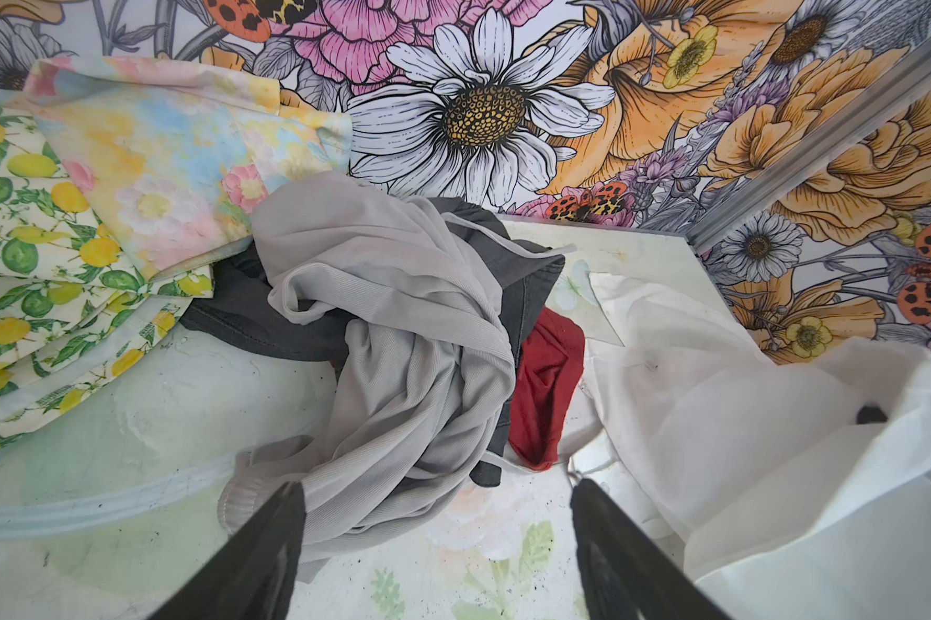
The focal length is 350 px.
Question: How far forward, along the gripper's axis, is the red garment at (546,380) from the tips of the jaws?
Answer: The red garment at (546,380) is 25.0 cm ahead.

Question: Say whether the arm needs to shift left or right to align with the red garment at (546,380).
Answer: Should be right.

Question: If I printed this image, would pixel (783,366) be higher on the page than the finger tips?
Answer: Yes.

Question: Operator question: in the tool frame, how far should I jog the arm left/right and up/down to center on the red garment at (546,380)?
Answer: Move the gripper 12.1 cm to the right and 16.0 cm down.

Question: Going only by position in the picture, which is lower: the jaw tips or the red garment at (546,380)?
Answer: In the picture, the jaw tips appear lower than the red garment at (546,380).

